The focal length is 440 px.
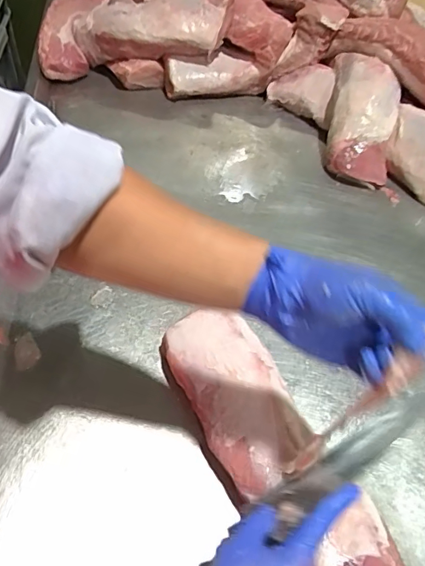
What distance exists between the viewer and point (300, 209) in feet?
2.610

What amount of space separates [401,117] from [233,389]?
2.276ft

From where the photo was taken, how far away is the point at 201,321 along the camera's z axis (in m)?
0.554

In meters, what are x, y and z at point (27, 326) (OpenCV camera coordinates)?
(-0.243, 0.057, 0.574)

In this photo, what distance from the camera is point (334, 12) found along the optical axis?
999 mm

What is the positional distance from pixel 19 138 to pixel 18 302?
0.352 m

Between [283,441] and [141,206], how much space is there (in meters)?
0.287

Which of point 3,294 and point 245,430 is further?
point 3,294

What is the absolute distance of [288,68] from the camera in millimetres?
990

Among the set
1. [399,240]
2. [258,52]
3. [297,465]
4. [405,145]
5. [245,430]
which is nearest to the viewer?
[297,465]

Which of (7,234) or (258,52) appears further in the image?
(258,52)

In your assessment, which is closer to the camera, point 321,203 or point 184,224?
point 184,224

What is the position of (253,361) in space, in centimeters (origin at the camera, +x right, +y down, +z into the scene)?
(4.8, 9.2, 51.9)

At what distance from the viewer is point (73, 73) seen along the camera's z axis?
3.147 ft

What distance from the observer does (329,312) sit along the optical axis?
314 millimetres

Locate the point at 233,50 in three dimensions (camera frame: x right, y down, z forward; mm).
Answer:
(46, -526, 976)

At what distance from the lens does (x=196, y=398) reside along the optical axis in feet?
1.656

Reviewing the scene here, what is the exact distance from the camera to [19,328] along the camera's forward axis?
0.572m

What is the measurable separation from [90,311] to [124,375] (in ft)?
0.357

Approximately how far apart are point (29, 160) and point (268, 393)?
33.8 centimetres

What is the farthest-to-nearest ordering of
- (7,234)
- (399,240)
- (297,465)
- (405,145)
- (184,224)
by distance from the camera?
1. (405,145)
2. (399,240)
3. (297,465)
4. (184,224)
5. (7,234)

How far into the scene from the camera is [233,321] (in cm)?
55.9

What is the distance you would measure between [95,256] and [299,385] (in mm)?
352
